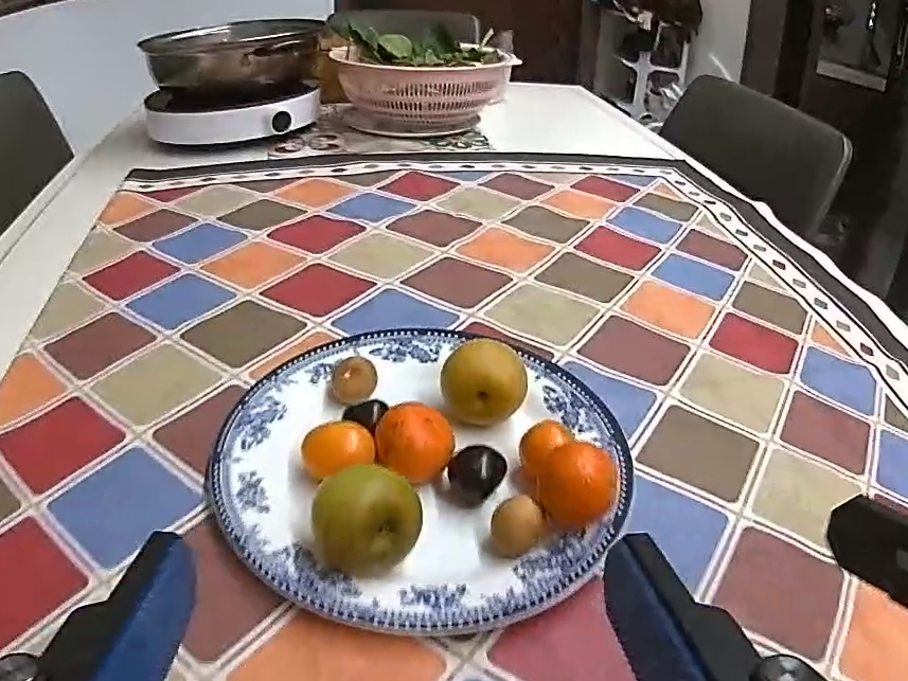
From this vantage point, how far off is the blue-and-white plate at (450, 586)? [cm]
The camera is 27.2 centimetres from the blue-and-white plate at (450, 586).

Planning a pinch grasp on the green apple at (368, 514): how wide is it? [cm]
4.7 centimetres or so.

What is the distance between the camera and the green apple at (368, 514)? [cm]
It's roughly 26.4 centimetres from the lens.

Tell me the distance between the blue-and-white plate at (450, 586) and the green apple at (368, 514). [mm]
Around 50 millimetres.

